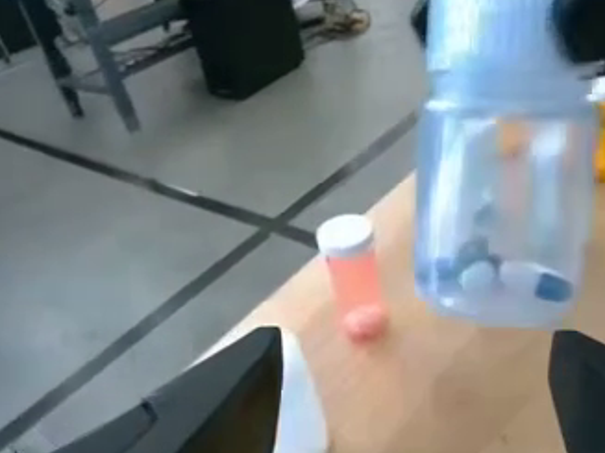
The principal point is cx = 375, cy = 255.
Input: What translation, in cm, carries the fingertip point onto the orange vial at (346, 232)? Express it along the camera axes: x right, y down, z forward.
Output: (-2.2, -2.9, 16.8)
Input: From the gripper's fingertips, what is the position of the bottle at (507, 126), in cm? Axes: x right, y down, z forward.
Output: (1.5, -4.3, 0.2)
